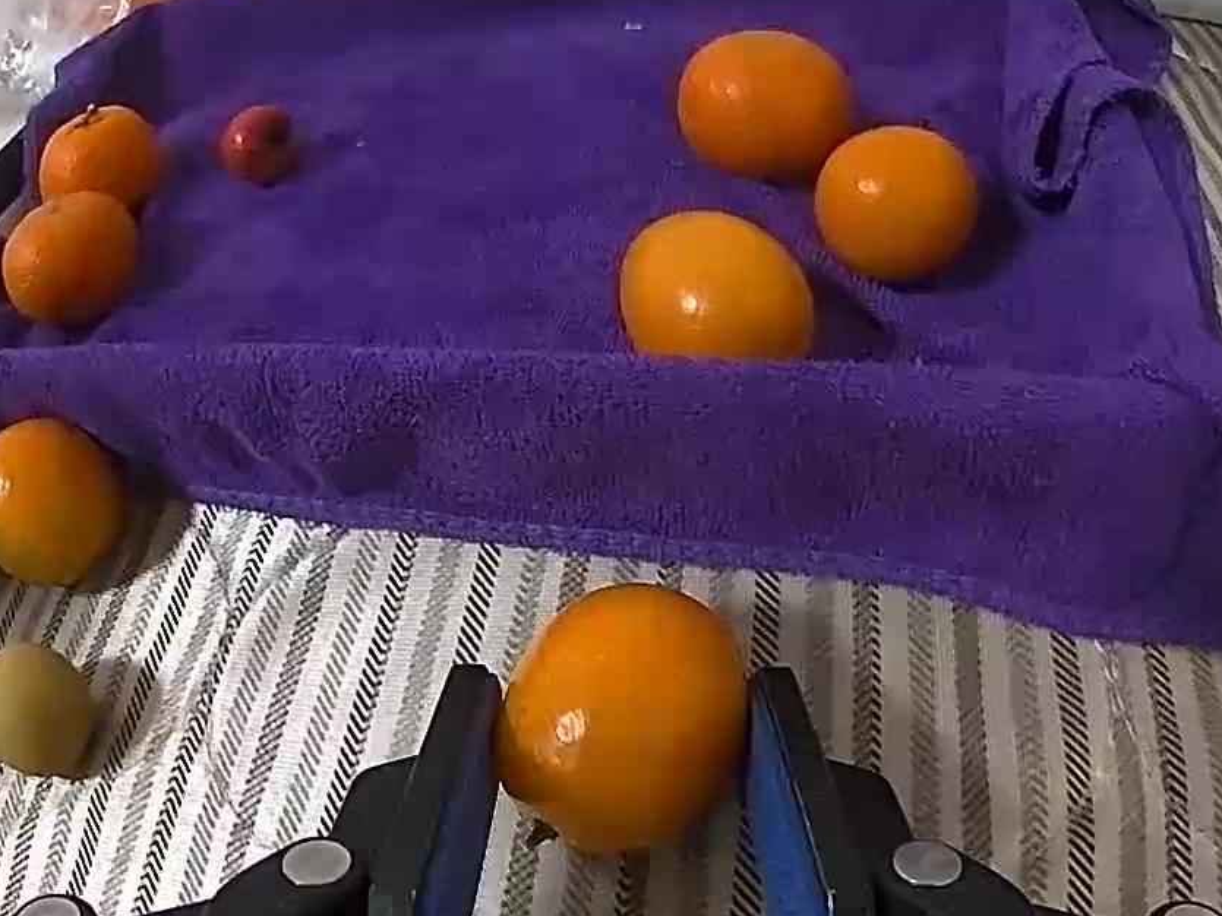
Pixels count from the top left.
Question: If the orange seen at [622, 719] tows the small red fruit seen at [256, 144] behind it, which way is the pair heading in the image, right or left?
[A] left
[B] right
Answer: [B]

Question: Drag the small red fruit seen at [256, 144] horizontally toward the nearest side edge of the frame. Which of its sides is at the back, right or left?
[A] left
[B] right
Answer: [B]

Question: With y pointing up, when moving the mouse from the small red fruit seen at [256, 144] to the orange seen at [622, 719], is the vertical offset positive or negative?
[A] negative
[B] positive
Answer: [A]

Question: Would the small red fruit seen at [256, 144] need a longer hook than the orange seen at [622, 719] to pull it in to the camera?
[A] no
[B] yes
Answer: [B]

